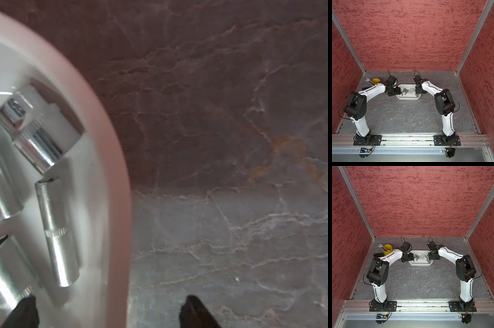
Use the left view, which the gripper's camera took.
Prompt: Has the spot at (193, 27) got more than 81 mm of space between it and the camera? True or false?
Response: true

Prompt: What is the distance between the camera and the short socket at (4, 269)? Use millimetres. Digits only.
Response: 118

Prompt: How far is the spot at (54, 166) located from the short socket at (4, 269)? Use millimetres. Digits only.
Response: 48

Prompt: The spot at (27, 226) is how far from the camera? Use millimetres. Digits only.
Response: 128

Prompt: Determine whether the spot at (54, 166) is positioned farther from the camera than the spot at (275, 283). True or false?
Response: false

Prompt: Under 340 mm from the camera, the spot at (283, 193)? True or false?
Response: true

